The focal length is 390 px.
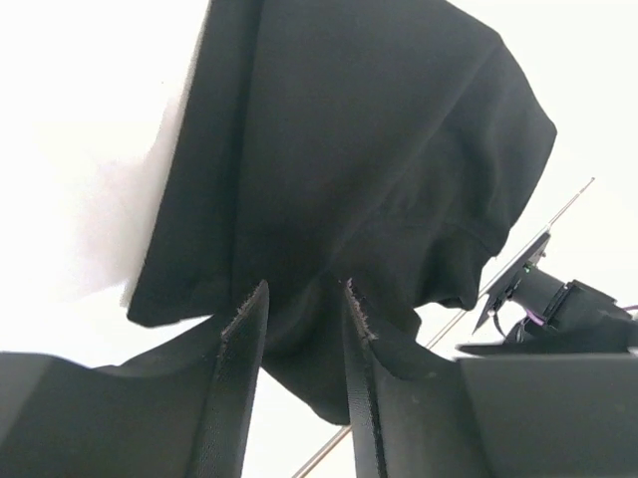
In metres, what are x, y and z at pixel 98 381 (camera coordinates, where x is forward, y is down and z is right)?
(0.041, 0.015, -0.023)

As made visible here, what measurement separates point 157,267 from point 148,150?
4.0 cm

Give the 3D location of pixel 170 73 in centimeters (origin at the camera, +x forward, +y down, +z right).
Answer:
(11.3, -4.9, -4.3)

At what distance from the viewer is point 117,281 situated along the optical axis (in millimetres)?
134

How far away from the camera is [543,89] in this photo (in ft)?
1.05

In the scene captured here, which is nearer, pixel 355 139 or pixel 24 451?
pixel 24 451

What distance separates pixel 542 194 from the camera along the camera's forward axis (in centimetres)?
49.3

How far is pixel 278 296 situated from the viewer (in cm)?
16.4

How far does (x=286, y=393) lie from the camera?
0.871 feet

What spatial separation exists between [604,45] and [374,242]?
34.3 cm

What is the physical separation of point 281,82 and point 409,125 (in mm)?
61

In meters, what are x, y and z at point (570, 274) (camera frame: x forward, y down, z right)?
(0.846, 0.069, 0.549)

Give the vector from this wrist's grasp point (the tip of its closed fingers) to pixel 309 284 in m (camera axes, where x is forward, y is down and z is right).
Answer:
(0.021, 0.001, 0.002)

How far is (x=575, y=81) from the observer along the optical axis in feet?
1.21

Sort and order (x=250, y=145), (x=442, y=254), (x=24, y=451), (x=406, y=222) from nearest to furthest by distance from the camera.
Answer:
(x=24, y=451) → (x=250, y=145) → (x=406, y=222) → (x=442, y=254)

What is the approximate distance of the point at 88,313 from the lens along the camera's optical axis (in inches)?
5.22

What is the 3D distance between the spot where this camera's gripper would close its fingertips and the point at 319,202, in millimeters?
33

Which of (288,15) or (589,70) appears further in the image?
(589,70)

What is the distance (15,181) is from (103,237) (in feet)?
0.10

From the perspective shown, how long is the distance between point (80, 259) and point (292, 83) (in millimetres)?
89

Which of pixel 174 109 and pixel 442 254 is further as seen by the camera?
pixel 442 254

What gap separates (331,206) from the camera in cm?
15.8

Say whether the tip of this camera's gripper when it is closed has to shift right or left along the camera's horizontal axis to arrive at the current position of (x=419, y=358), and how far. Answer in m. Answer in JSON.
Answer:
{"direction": "right", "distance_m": 0.026}

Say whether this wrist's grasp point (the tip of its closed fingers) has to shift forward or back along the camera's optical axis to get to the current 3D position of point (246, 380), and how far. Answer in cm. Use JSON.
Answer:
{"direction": "back", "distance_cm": 4.6}

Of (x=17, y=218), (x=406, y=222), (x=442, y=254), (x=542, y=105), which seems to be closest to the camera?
(x=17, y=218)

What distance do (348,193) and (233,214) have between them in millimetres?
47

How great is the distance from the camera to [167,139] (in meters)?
0.12
